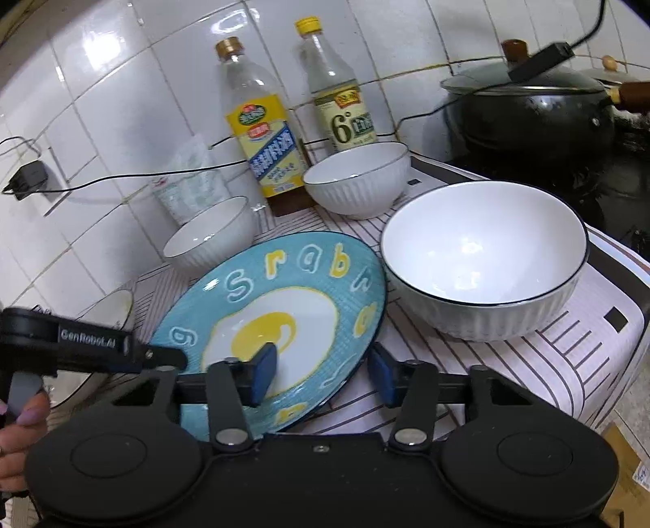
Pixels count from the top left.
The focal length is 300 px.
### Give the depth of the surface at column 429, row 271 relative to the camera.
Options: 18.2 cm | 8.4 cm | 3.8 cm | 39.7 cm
18.2 cm

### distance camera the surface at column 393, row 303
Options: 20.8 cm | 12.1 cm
20.8 cm

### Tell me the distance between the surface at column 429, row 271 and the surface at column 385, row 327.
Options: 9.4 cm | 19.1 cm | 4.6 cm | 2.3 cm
4.6 cm

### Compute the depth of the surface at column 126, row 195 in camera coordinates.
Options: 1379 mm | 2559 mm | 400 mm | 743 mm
400 mm

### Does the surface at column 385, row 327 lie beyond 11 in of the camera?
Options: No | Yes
No

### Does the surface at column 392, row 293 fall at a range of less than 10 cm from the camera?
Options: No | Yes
No

